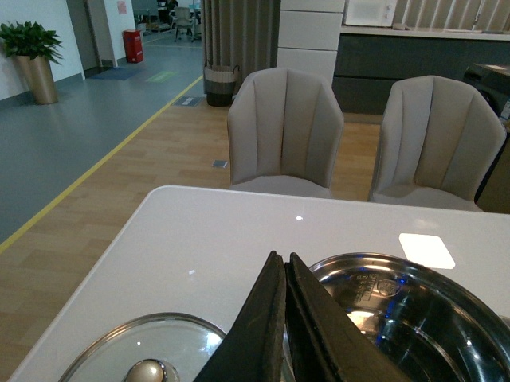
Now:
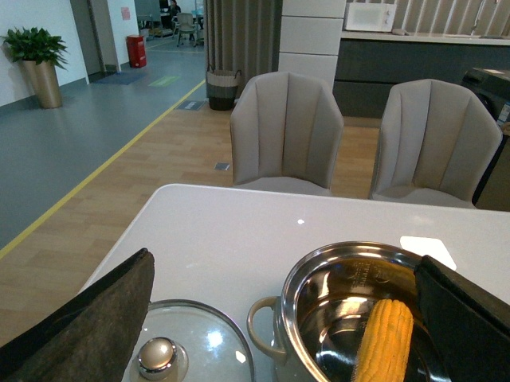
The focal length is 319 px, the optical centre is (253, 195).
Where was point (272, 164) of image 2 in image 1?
[270, 162]
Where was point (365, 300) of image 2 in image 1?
[370, 314]
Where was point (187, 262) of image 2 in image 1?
[181, 270]
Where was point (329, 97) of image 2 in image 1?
[329, 94]
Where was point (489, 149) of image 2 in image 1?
[493, 147]
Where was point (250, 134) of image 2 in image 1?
[248, 132]
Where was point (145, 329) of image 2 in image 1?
[138, 343]
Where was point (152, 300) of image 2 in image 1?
[143, 313]
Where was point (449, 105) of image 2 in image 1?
[451, 102]
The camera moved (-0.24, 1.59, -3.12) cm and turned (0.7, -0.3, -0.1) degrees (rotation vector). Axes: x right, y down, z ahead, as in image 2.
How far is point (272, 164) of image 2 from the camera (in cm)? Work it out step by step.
Match in image 1: (270, 162)
Lens distortion: small
Without the rotation = (270, 162) rotated by (-0.7, 0.3, 0.1) degrees = (272, 166)
Parallax in y = 166 - 164 = 2 px, too small to triangulate
Depth: about 151.9 cm
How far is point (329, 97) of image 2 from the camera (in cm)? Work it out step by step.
Match in image 1: (329, 94)
Lens distortion: small
Without the rotation = (329, 94) rotated by (-0.7, 0.3, 0.1) degrees = (331, 98)
Parallax in x = 331 - 329 = 2 px, too small to triangulate
Depth: about 132.3 cm
